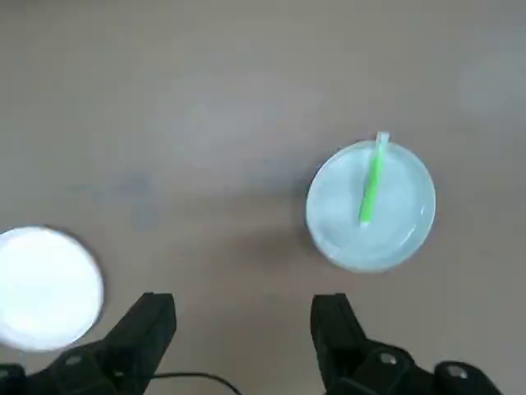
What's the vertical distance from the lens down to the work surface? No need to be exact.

46 centimeters

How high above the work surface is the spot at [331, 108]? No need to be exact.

0 centimeters

